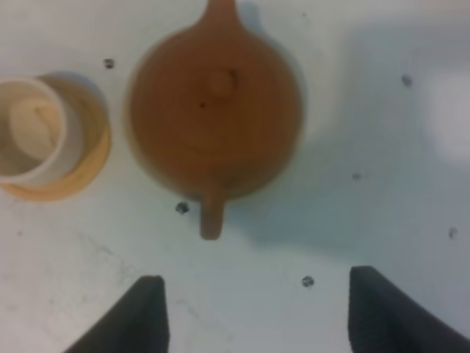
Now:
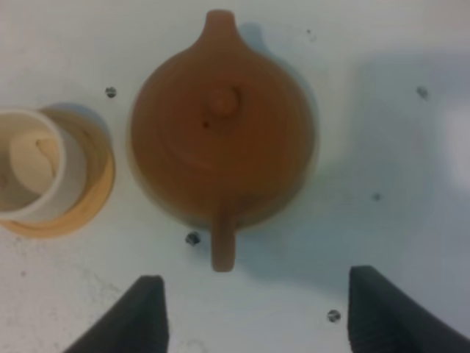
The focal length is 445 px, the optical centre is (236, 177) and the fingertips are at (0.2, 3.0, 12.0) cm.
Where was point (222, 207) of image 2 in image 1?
[214, 182]
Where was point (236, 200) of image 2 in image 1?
[228, 176]
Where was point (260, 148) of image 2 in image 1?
[254, 129]
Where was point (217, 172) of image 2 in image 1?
[212, 150]
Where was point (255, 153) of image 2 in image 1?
[249, 133]
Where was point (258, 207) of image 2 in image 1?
[248, 181]
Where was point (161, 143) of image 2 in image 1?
[161, 121]
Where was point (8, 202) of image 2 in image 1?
[8, 166]
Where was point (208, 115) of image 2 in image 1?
[205, 96]
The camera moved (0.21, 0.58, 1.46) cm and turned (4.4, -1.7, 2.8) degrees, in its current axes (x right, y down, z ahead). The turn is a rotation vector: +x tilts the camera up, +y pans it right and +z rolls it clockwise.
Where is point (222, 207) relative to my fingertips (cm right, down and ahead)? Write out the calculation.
Match in image 1: (214, 182)
Lens distortion: small
With the camera's turn undone = (214, 182) rotated by (-4.4, 1.7, -2.8) degrees = (228, 217)
Parallax in y = 217 - 207 = 10 px
Pixels from centre = 217 - 177 = 40 px
Depth = (focal length · move down - pixels from centre · move ahead) / parallax = (445 · 0.58 - 40 · 1.46) / 10 = (258.1 - 58.4) / 10 = 199.7 / 10 = 20.0 cm
Right of the camera = (x - centre x) · depth / focal length = (222 - 236) · 20.0 / 445 = -0.6 cm
Down from the camera = (y - centre y) · depth / focal length = (207 - 177) · 20.0 / 445 = 1.3 cm
From the fingertips = (right, down, depth) - fingertips = (-0.6, 1.3, 20.0) - (0.2, 3.0, 12.0) = (-0.8, -1.7, 8.0) cm
Between the fingers? no
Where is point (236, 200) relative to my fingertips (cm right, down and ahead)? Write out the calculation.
Match in image 1: (228, 176)
Lens distortion: small
With the camera's turn undone = (228, 176) rotated by (-4.4, 1.7, -2.8) degrees = (242, 210)
Parallax in y = 210 - 200 = 10 px
Pixels from centre = 210 - 177 = 33 px
Depth = (focal length · move down - pixels from centre · move ahead) / parallax = (445 · 0.58 - 33 · 1.46) / 10 = (258.1 - 48.18) / 10 = 209.92 / 10 = 21.0 cm
Right of the camera = (x - centre x) · depth / focal length = (236 - 236) · 21.0 / 445 = 0.0 cm
Down from the camera = (y - centre y) · depth / focal length = (200 - 177) · 21.0 / 445 = 1.1 cm
From the fingertips = (right, down, depth) - fingertips = (0.0, 1.1, 21.0) - (0.2, 3.0, 12.0) = (-0.2, -1.9, 9.0) cm
Between the fingers? no
